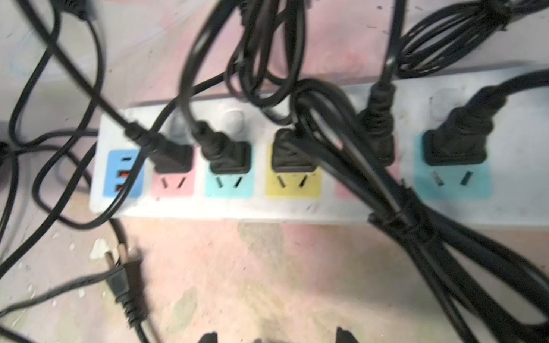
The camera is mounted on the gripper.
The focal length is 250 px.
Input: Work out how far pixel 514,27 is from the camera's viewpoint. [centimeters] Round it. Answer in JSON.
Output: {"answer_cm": 18}
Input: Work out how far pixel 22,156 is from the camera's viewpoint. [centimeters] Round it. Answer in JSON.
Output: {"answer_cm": 26}
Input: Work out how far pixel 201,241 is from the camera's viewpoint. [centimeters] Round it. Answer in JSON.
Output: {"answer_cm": 19}
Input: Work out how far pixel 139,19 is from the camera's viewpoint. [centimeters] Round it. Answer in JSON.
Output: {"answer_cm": 26}
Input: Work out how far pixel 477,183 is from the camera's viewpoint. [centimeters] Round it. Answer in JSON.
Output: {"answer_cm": 13}
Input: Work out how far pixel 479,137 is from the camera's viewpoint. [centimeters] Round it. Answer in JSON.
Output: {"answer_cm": 12}
